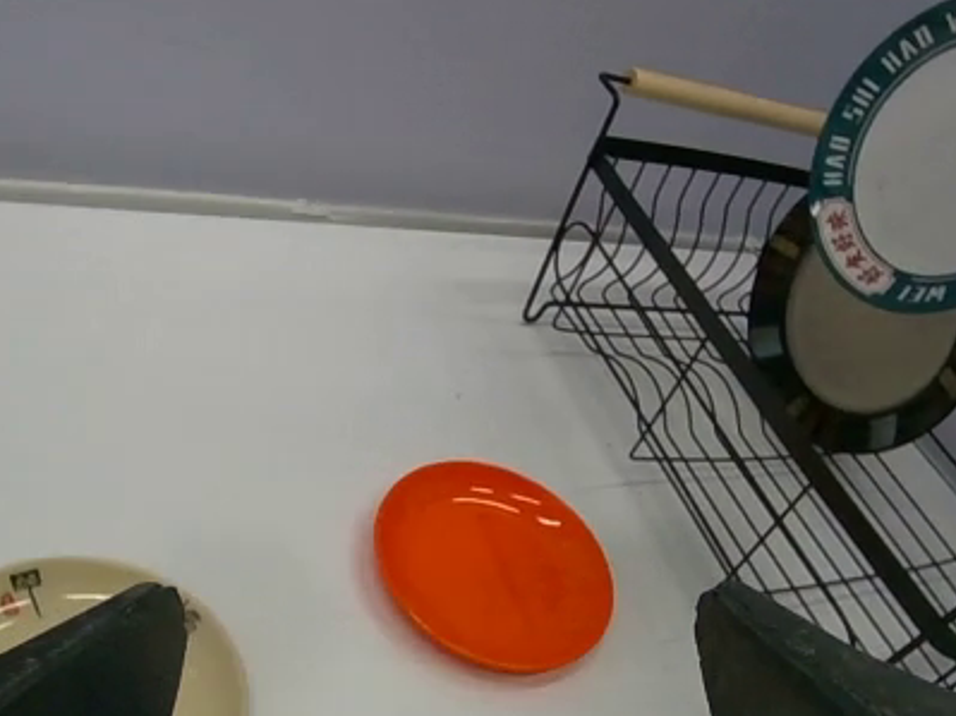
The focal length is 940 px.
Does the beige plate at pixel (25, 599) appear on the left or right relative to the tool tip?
Left
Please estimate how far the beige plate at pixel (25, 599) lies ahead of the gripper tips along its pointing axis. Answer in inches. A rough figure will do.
6 inches
